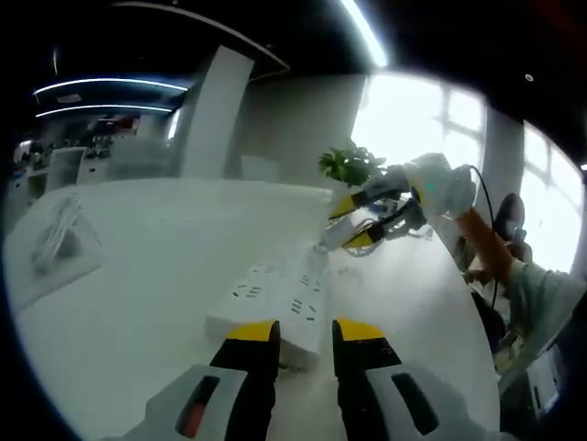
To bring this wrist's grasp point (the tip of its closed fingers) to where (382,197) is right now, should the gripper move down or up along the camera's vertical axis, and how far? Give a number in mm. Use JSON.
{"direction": "up", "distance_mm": 96}

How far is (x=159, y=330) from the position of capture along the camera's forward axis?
0.11 m

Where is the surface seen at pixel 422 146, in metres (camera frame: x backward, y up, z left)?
(-1.687, 0.894, -1.311)

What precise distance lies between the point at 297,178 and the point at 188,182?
201.7cm

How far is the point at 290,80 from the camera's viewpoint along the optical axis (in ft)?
7.30

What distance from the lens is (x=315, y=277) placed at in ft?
0.73

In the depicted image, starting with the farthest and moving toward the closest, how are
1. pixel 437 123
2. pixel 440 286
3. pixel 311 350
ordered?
pixel 437 123
pixel 440 286
pixel 311 350

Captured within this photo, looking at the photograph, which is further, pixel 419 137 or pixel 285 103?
pixel 285 103

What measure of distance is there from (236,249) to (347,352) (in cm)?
22.1

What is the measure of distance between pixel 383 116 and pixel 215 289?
7.783 ft

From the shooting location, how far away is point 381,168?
2.947 feet

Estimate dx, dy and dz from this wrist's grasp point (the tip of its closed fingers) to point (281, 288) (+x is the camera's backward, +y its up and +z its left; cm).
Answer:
(-5.8, -0.6, 1.6)

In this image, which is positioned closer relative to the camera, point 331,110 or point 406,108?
point 406,108

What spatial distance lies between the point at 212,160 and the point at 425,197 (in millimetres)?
2700

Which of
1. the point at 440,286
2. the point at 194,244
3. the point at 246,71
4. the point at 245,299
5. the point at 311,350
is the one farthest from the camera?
the point at 246,71

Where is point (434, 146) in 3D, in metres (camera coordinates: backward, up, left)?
(-1.609, 0.888, -1.430)

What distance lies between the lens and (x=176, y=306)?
13.9 cm

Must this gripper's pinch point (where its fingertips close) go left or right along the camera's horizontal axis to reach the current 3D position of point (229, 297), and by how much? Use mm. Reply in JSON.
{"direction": "left", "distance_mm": 58}

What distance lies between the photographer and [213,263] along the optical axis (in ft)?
0.71

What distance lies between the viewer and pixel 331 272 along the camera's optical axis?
10.77 inches

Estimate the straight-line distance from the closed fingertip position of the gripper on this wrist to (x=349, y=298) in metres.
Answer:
0.12

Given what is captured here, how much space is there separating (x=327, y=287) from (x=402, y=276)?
0.575 ft

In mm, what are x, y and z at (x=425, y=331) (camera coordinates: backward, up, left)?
(-183, -126, -154)

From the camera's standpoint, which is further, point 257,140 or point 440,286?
point 257,140

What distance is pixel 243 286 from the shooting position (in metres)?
0.17

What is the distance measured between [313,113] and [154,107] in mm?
3081

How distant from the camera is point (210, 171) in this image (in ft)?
7.90
